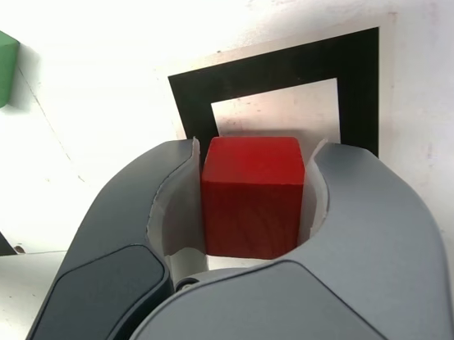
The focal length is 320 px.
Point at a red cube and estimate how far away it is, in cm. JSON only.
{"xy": [253, 195], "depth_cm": 11.8}
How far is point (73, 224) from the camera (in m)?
0.231
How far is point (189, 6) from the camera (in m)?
0.145
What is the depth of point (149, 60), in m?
0.160
